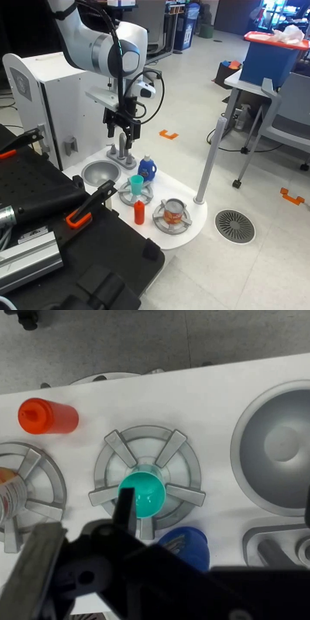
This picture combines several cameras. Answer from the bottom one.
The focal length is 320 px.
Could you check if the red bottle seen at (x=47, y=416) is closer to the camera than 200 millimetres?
No
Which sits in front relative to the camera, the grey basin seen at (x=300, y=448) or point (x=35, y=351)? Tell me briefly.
Closer: the grey basin seen at (x=300, y=448)
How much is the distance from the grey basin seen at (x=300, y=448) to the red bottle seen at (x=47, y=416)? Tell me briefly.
Straight line: 307 millimetres.
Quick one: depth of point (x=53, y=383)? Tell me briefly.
Depth: 852 millimetres.
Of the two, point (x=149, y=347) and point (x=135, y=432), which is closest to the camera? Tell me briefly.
Point (x=135, y=432) is nearer.
